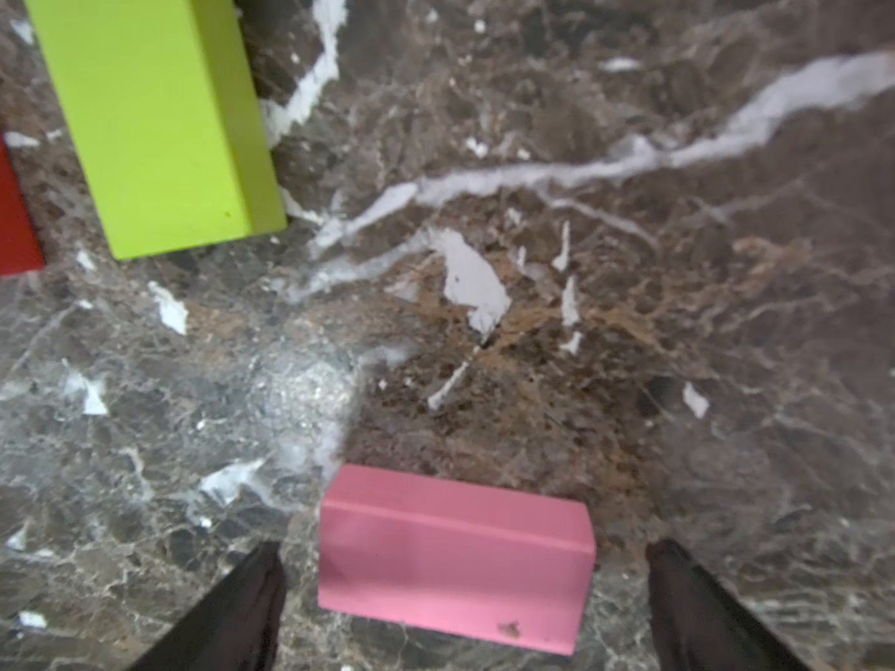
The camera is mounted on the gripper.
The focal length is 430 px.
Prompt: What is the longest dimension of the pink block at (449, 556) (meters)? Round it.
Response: 0.06 meters

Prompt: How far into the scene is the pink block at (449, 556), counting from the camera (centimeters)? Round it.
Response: 9 centimeters

